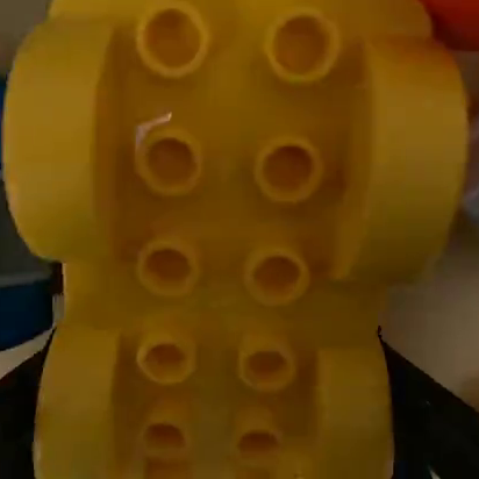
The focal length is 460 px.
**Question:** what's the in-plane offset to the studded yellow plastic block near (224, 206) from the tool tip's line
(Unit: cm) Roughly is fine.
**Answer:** right by 0 cm, up by 4 cm

